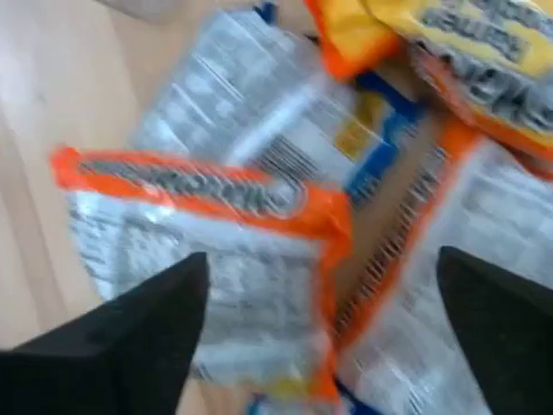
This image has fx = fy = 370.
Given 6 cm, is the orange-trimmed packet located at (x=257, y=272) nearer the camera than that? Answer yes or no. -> no
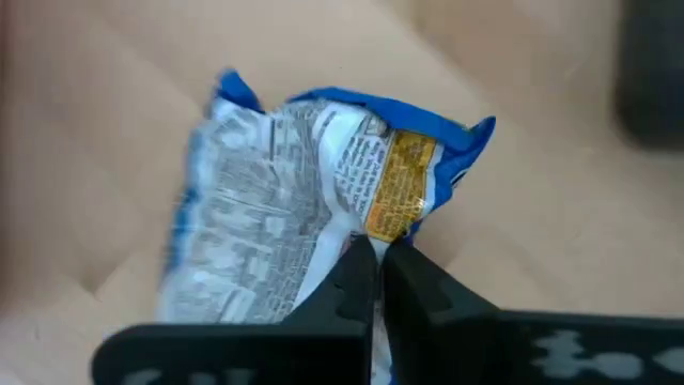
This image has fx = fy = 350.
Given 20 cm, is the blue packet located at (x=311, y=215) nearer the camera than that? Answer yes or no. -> yes
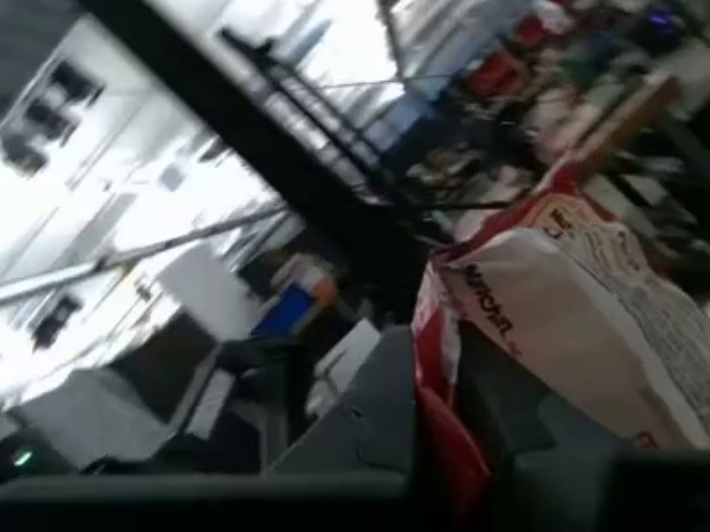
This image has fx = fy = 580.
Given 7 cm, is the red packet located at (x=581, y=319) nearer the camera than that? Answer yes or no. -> no
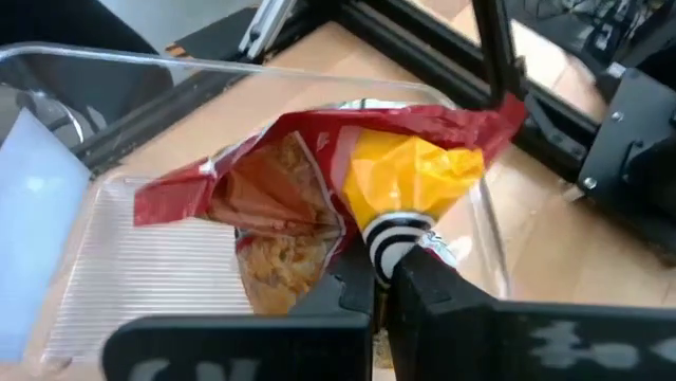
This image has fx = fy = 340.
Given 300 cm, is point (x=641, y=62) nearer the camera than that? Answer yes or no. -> yes
